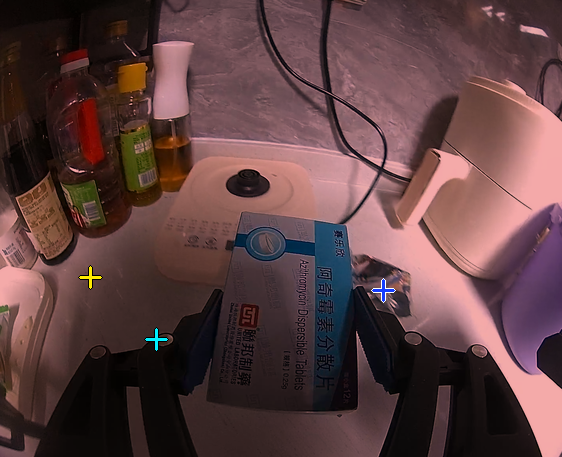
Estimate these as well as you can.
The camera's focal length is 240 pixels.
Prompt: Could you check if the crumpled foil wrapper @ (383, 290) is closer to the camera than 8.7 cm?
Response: No.

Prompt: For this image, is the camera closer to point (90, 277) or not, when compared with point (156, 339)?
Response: No.

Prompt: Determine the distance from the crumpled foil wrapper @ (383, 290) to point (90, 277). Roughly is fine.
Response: 29 cm.

